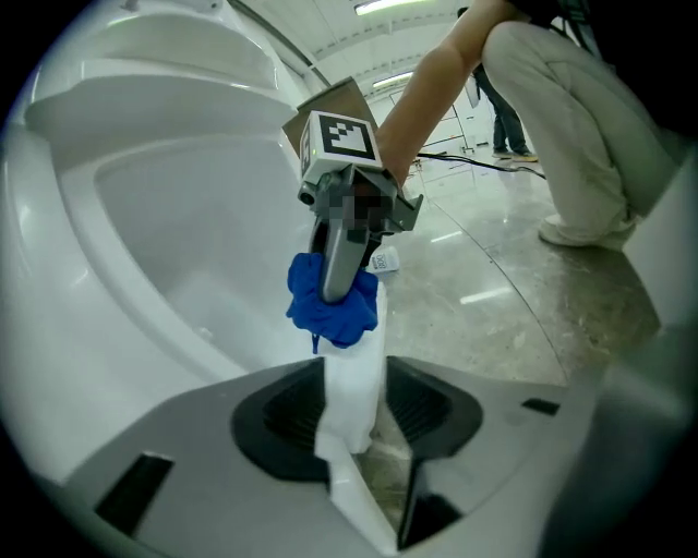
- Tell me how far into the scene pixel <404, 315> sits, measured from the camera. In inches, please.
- 12.4 in
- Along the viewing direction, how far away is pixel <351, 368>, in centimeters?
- 22.2 cm
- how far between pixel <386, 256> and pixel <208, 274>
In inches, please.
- 15.4 in
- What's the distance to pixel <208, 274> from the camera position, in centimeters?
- 22.1 cm
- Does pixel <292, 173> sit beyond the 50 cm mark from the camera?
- no
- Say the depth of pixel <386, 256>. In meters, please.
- 0.428 m
